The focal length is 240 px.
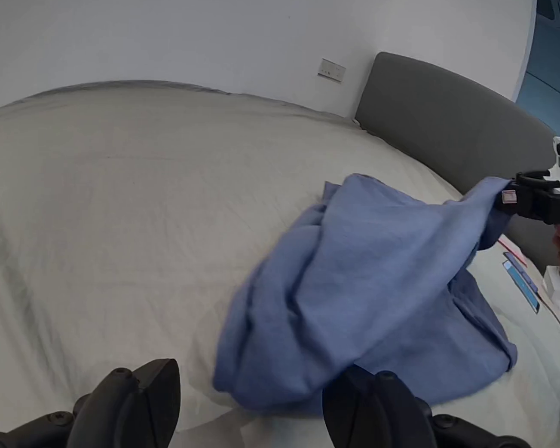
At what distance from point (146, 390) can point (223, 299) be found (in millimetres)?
98

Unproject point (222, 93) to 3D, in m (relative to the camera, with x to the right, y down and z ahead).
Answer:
(-0.227, -0.564, 0.938)

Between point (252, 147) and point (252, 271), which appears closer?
point (252, 271)

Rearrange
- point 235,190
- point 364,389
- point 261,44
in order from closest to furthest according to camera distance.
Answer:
point 364,389 < point 235,190 < point 261,44

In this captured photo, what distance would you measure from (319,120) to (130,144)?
2.507 feet

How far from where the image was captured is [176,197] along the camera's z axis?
0.234 meters

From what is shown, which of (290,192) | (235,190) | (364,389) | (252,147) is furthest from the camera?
(252,147)

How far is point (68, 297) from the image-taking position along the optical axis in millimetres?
111

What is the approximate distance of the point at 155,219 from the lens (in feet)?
0.648

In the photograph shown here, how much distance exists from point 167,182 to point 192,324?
177 millimetres

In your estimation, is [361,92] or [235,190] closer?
[235,190]

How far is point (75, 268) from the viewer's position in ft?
0.427

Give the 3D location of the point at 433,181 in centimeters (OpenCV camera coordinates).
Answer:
(55.1, -16.4, 77.3)

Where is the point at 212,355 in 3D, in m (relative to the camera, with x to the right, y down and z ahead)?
(-0.037, 0.074, 0.120)

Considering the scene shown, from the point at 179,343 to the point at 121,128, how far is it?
0.418 meters

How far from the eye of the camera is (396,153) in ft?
3.114

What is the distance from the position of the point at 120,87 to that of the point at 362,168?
0.917 m

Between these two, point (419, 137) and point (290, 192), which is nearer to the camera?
point (290, 192)

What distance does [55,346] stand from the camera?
0.084m

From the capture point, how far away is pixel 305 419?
0.104 metres

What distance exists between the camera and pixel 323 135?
0.687 m

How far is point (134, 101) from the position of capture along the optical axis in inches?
22.29

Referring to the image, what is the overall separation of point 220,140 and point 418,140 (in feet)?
3.416
